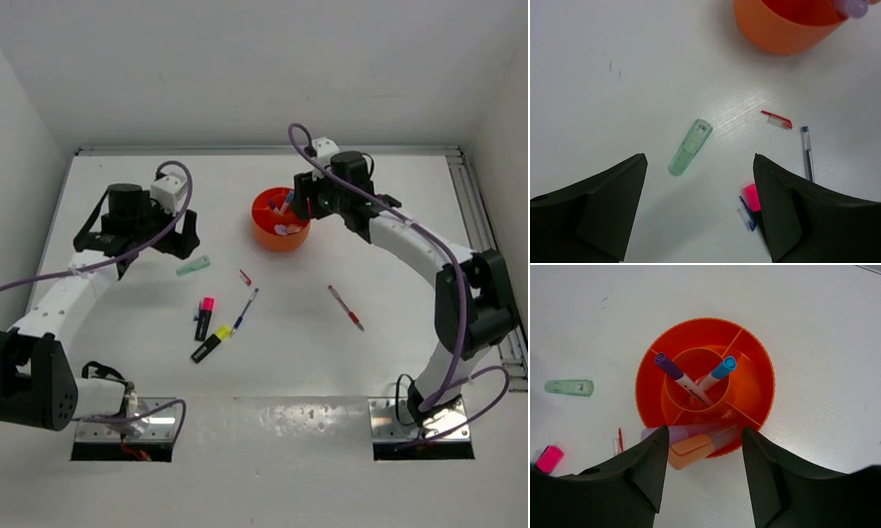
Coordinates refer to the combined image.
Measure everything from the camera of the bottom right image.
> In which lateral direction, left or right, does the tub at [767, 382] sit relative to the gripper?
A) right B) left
A
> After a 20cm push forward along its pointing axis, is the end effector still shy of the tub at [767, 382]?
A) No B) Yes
A
